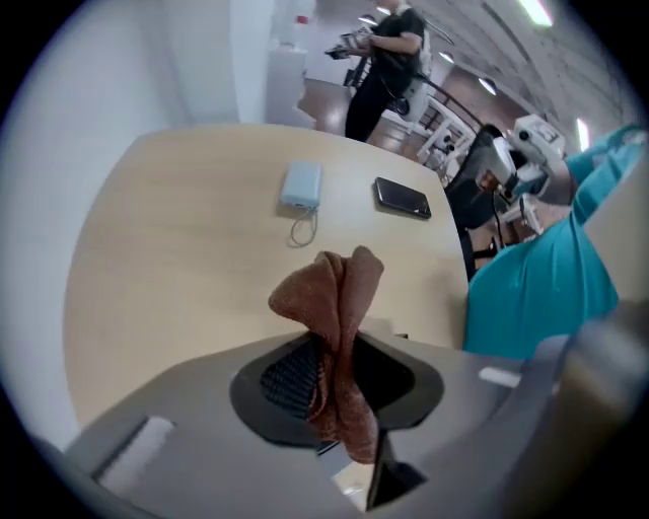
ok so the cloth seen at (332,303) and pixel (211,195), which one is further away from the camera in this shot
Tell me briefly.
Pixel (211,195).
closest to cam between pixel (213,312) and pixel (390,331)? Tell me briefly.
Pixel (213,312), by the look of it.
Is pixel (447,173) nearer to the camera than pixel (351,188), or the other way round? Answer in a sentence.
Pixel (351,188) is the nearer one.
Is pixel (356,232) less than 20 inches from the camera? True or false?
true
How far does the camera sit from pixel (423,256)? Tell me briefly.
Roughly 12 inches.
